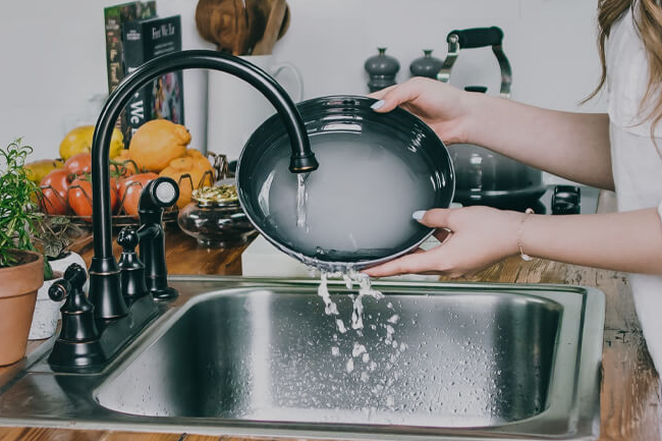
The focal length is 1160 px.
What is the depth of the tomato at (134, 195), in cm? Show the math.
Edges: (150, 172), (126, 215)
Actual size ≈ 7.5 cm
Size in pixels = √((150 − 126)² + (215 − 172)²) = 49 px
Depth = focal length × actual size / size in pixels = 1160 × 7.5 / 49 = 177.6 cm
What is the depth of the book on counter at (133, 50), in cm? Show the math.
Edges: (120, 4), (127, 145)
Actual size ≈ 25.9 cm
Size in pixels = √((127 − 120)² + (145 − 4)²) = 141 px
Depth = focal length × actual size / size in pixels = 1160 × 25.9 / 141 = 213.1 cm
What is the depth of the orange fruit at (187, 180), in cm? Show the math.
Edges: (177, 202), (214, 173)
Actual size ≈ 7.7 cm
Size in pixels = √((214 − 177)² + (202 − 173)²) = 47 px
Depth = focal length × actual size / size in pixels = 1160 × 7.7 / 47 = 190.0 cm
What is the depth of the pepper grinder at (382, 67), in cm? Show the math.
Edges: (380, 47), (380, 90)
Actual size ≈ 8.3 cm
Size in pixels = 90 − 47 = 43 px
Depth = focal length × actual size / size in pixels = 1160 × 8.3 / 43 = 223.9 cm
